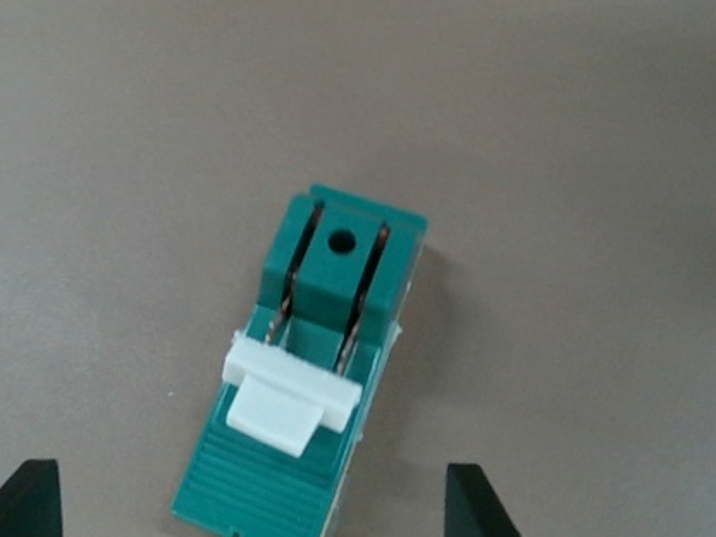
(1) camera to the spot at x=575, y=78 longer than camera to the spot at x=35, y=506?
Solution: yep
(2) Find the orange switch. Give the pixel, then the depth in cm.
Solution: not in this picture
(3) Find a switch and give the pixel.
Solution: x=324, y=329
